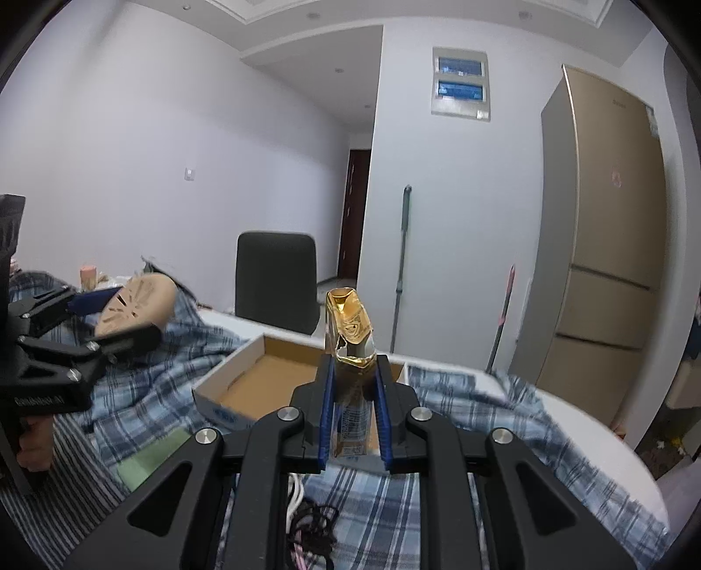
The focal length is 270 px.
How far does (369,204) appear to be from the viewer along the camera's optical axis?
4.660ft

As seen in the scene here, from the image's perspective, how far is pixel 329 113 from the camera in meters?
3.079

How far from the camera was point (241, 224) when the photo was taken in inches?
88.29

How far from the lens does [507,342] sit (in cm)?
127.8

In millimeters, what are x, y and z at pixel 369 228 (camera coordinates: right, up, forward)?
(115, 352, 1446)

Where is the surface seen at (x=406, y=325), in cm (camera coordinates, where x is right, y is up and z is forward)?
(32.1, -17.9, 147.0)

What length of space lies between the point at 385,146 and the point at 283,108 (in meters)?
1.721

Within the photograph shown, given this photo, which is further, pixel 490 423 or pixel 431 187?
pixel 431 187

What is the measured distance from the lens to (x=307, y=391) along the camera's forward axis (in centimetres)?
8.9

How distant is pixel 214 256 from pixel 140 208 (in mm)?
819

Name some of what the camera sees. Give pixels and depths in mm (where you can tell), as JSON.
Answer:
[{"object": "open cardboard box", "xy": [272, 376], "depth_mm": 383}, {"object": "white table", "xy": [614, 443]}, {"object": "blue plaid shirt", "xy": [472, 421], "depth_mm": 298}, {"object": "grey chair", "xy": [276, 280], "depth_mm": 1155}]

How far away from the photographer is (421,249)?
1366 millimetres

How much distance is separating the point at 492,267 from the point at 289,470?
55.71 inches

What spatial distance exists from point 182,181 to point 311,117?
200.8cm

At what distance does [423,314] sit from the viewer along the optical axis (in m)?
1.424

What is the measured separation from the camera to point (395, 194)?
1.357 m

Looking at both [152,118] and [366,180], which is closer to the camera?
[152,118]

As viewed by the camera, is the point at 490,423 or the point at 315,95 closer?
the point at 490,423
